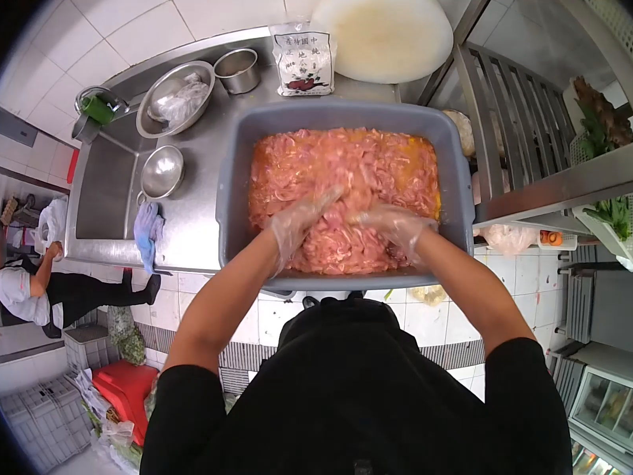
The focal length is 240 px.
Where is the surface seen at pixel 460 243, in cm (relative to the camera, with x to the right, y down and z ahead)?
(29.5, 1.1, 44.0)

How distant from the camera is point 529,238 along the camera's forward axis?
0.552 metres

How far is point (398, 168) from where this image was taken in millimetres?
521

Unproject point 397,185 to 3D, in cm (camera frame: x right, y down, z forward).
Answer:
(18.4, -12.1, 52.6)

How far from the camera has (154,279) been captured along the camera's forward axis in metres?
1.457

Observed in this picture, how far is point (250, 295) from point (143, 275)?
163.2 cm

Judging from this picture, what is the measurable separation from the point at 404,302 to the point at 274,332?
81.4 cm

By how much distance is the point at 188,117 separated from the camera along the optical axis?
22.32 inches

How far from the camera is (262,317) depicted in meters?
1.421

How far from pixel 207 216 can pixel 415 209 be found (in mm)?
532

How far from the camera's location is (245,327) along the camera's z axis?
1436 millimetres

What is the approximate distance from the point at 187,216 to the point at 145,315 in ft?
4.697

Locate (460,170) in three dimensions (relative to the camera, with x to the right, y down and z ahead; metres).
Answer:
(0.292, -0.141, 0.425)

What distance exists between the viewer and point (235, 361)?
142.1 cm

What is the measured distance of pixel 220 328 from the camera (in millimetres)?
313

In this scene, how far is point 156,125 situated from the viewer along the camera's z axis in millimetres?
627

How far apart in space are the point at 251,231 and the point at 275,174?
138 mm
